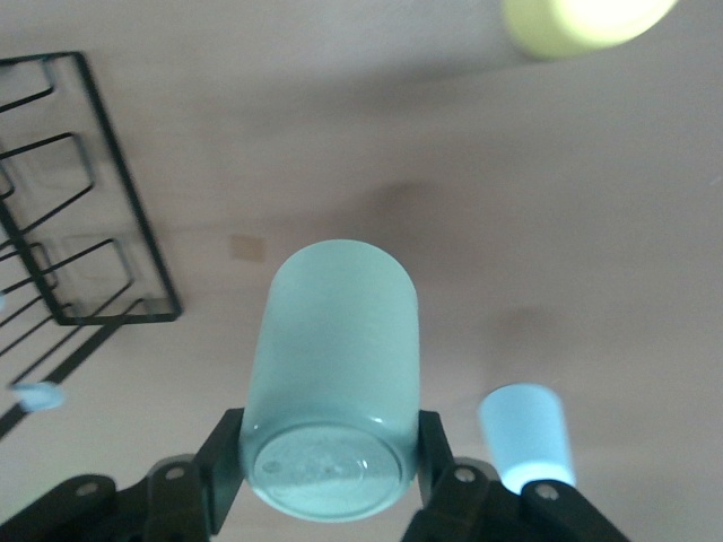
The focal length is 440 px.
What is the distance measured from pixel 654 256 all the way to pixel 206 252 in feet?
1.191

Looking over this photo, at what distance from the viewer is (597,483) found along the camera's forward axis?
0.463 m

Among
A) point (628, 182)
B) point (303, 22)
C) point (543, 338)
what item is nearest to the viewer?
point (303, 22)

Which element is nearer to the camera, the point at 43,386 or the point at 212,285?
the point at 43,386

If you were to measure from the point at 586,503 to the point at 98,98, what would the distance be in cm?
38.1

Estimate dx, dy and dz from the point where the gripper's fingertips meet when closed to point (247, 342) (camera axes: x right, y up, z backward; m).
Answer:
(-0.101, -0.008, -0.257)

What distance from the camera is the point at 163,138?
332 millimetres

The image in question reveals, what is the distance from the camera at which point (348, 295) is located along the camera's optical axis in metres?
0.158

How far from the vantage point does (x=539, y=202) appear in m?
0.324

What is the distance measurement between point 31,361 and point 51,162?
0.240 metres

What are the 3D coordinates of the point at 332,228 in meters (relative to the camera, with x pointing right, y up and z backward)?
(-0.026, 0.036, -0.353)

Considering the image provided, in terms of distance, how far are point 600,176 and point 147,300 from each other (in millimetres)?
397

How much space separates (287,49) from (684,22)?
246mm

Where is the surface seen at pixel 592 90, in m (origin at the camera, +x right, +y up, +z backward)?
(0.150, 0.119, -0.284)

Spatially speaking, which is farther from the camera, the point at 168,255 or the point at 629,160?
the point at 168,255

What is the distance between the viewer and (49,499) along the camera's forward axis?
102mm

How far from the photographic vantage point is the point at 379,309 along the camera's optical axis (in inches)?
6.19

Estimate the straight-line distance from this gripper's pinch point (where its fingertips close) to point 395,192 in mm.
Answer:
210

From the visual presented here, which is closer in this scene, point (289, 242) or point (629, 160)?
point (629, 160)

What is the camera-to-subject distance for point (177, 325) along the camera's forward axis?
42.1 centimetres

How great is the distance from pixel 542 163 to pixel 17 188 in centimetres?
42.5

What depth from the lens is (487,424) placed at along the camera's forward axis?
1.336 feet

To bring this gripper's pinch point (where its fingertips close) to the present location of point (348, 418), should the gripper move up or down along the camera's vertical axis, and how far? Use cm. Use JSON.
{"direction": "up", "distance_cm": 2.0}

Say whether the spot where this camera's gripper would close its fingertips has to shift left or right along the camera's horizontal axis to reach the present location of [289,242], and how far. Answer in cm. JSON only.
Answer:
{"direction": "left", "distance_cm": 5.1}

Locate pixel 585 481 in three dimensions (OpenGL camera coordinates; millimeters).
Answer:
(237, -224, -463)

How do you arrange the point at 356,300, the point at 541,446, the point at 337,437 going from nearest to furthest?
the point at 337,437 < the point at 356,300 < the point at 541,446

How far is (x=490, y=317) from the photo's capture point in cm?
37.7
